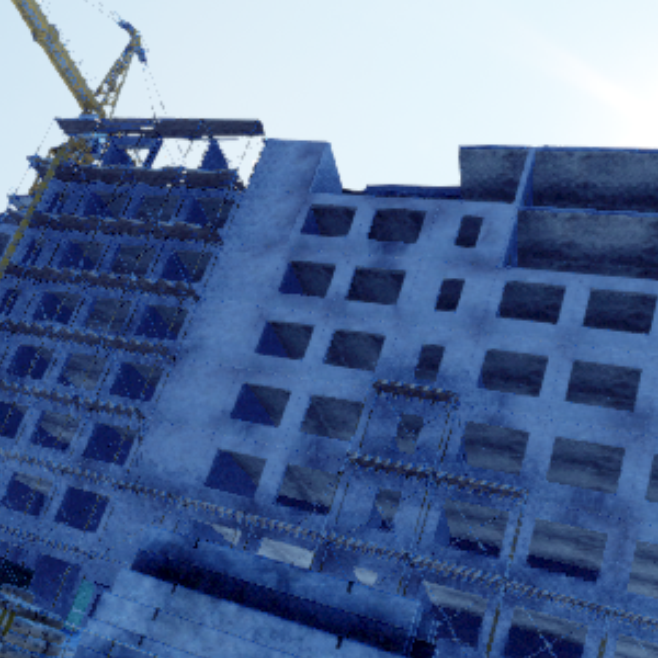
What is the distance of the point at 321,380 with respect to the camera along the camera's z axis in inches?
1457

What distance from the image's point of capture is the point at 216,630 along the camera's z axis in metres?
8.10

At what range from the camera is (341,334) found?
131 ft

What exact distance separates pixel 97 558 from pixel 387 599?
98.2 ft

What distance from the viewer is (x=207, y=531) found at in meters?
36.9

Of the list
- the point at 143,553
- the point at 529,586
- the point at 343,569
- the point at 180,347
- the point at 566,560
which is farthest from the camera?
the point at 180,347

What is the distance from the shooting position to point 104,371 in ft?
134

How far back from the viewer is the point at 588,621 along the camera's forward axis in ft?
91.4

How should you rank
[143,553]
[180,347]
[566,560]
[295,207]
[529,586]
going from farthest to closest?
1. [295,207]
2. [180,347]
3. [566,560]
4. [529,586]
5. [143,553]

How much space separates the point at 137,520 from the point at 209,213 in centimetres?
2210

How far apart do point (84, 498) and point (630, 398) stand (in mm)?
30080

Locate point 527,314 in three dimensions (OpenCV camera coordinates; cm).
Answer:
(1069, -43, 4054)

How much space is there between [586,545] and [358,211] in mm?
21880

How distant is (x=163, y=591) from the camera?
337 inches

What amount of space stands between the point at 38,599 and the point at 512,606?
23.6 m

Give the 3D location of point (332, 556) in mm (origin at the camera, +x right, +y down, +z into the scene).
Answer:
(162, 10636, 31624)

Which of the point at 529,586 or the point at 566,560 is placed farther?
the point at 566,560

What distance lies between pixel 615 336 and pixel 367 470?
512 inches

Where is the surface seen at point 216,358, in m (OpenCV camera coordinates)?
(-6.40, 1.80, 39.35)

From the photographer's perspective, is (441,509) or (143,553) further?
(441,509)

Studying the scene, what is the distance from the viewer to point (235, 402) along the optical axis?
123 feet

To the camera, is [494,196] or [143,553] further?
[494,196]

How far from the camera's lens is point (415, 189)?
175ft
